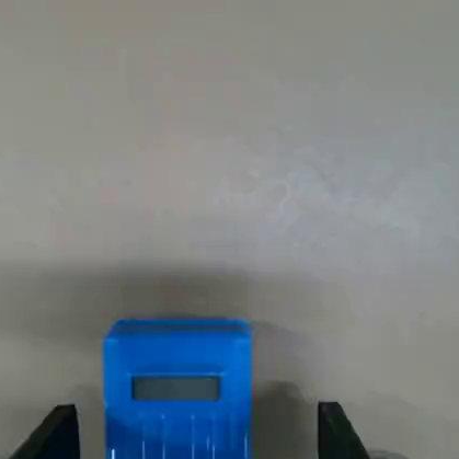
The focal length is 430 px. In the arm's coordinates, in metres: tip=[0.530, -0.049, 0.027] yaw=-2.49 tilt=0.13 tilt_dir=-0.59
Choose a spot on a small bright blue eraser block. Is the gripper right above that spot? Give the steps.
Small bright blue eraser block: pixel (179, 402)
Going straight down, the gripper lands at: (201, 407)
Gap right in the image ≈ -0.007 m
Gap up in the image ≈ 0.005 m
Image right, in the arm's axes = (cos(yaw), sin(yaw)) = (cos(-2.49), sin(-2.49)) = (-0.795, -0.606)
Image up, in the arm's axes = (-sin(yaw), cos(yaw)) = (0.606, -0.795)
Move = gap right · image right + gap up · image up = -0.007 · (-0.795, -0.606) + 0.005 · (0.606, -0.795) = (0.009, 0.000) m
Goal = tip + move = (0.530, -0.049) + (0.009, 0.000) = (0.539, -0.049) m
Length of the move = √(0.009² + 0.000²) = 0.009 m
Lined up (within 0.02 m)? 0.009 < 0.02, so yes
